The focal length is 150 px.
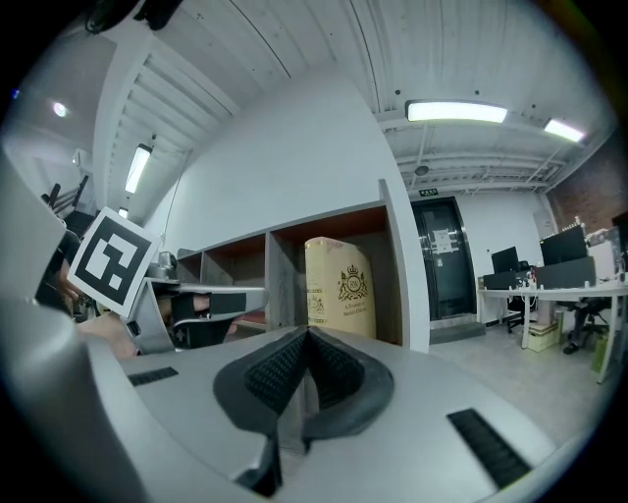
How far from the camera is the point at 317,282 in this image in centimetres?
23.5

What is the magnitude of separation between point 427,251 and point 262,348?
3339mm

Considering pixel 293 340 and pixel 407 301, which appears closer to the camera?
pixel 293 340

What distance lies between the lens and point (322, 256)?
0.782ft

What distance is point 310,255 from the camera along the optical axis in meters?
0.250

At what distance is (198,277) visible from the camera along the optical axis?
2.090 feet

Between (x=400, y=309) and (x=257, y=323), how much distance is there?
284 mm

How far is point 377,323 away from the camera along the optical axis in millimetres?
307

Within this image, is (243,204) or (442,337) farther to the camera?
(442,337)

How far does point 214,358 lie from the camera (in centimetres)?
6.0

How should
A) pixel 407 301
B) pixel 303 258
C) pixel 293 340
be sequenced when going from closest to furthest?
pixel 293 340 → pixel 407 301 → pixel 303 258

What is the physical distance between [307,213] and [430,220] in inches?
127.37

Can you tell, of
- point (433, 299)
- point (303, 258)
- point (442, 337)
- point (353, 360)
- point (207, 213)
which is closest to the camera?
point (353, 360)

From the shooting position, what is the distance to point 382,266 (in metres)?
0.325

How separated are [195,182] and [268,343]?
56.65 inches

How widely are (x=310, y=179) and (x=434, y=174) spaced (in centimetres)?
295.5

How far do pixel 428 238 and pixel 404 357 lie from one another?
132.25 inches

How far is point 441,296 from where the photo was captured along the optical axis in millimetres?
2260

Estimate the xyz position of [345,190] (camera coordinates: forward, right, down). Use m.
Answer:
(0.426, 0.098, -0.187)

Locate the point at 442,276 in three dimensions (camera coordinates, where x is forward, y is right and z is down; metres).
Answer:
(2.317, 2.474, 0.482)

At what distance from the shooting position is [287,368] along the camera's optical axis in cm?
8.2

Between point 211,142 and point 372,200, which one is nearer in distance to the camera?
point 372,200

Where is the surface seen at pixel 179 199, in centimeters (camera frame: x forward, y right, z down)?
(108.6, -128.8, -49.4)
